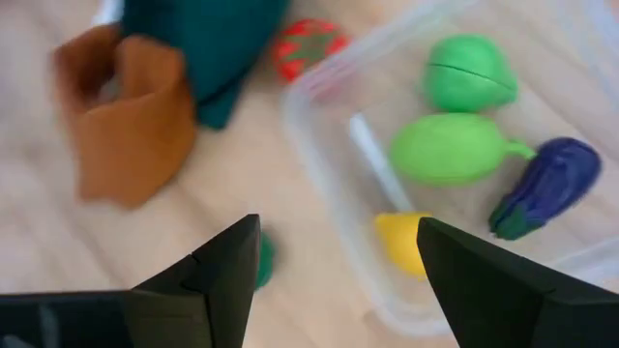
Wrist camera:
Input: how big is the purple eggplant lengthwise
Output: 70 mm
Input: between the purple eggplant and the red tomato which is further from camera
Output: the red tomato
